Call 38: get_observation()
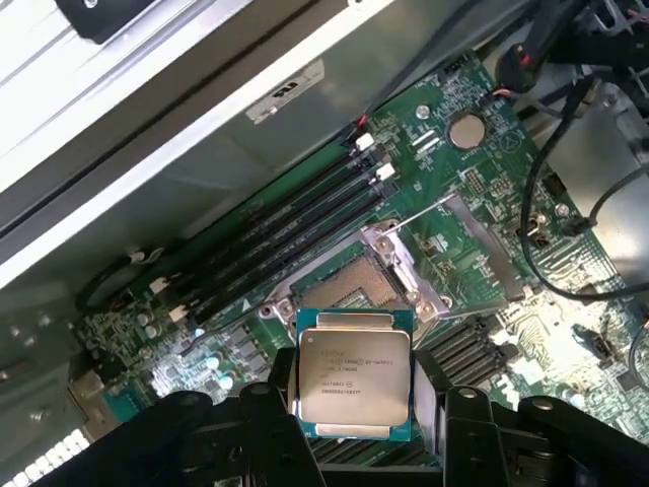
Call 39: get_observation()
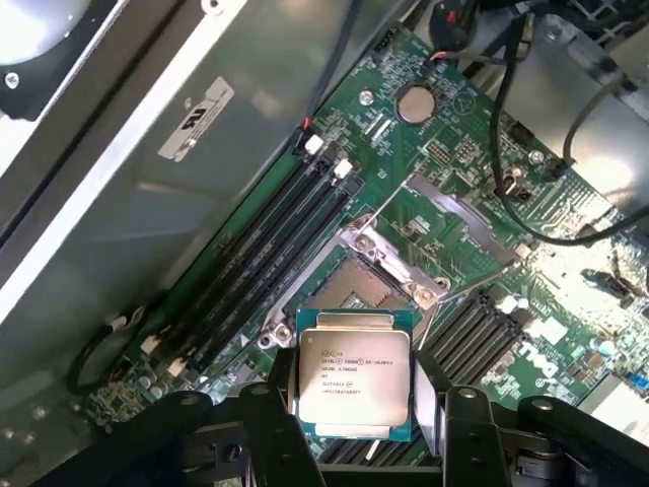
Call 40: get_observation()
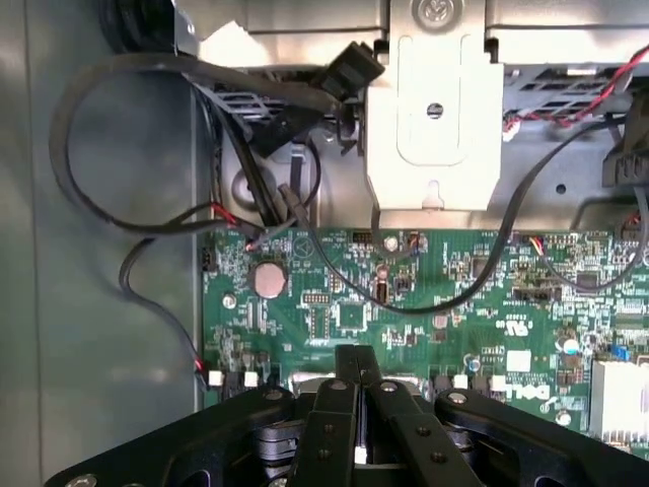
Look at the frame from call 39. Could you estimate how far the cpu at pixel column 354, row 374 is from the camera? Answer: Approximately 138mm.
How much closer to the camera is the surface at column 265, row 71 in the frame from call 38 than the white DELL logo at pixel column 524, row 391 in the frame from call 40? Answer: 139mm.
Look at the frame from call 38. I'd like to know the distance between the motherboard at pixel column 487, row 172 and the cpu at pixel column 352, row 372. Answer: Approximately 162mm.
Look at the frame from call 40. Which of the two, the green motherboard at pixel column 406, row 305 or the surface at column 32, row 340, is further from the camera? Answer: The green motherboard at pixel column 406, row 305.
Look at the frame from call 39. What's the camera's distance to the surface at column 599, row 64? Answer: Approximately 234mm.
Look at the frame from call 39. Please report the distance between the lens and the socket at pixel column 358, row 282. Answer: Approximately 232mm.
